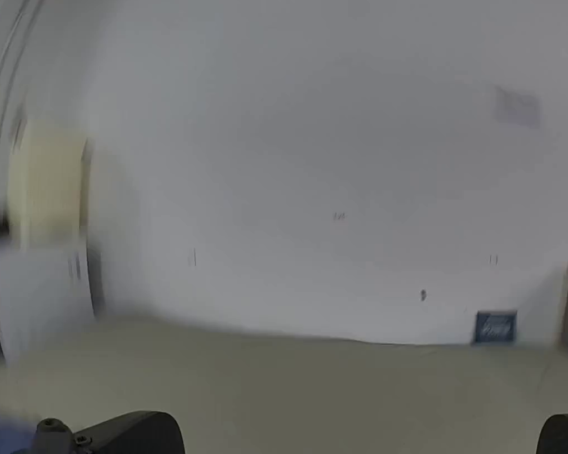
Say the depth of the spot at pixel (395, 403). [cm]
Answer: That's 64.1 cm.
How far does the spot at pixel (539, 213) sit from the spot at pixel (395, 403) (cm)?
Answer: Straight line: 87.5 cm.
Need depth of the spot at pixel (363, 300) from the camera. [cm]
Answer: It's roughly 115.5 cm from the lens.
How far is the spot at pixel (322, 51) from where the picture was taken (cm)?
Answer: It's roughly 117.2 cm from the lens.
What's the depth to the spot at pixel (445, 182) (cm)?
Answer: Depth: 102.8 cm.
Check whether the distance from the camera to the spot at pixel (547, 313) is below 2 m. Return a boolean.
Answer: true
